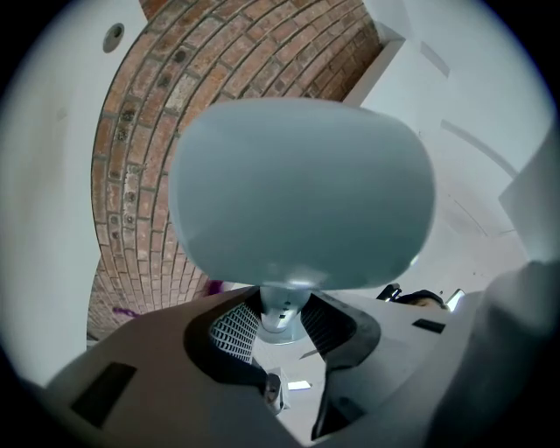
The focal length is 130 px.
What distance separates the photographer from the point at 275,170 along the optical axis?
0.044 m

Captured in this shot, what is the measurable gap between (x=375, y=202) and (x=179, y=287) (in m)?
1.029

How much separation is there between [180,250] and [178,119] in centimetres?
54.0

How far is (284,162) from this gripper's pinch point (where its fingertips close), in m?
0.100

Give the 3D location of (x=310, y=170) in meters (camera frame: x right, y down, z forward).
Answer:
(0.011, -0.018, 0.044)

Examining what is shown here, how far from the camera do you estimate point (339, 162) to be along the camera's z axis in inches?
1.65

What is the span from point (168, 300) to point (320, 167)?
119.3cm

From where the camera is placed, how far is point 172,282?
630 mm

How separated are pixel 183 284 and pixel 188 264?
22.0 cm

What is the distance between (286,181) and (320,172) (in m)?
0.012

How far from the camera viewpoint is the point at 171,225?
0.446 meters

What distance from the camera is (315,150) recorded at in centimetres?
4.2

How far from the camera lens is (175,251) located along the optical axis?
1.722 feet

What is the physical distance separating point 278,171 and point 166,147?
45.7 centimetres

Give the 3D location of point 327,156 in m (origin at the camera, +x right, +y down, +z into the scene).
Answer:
(0.017, -0.023, 0.042)

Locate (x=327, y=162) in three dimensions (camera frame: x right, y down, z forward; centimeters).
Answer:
(1.7, -2.1, 4.2)

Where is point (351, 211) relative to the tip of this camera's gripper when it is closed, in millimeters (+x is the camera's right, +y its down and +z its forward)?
(20, -58, -63)

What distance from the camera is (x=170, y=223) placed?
0.437 metres

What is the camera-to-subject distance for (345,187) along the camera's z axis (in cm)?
4.4

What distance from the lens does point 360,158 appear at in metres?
0.041
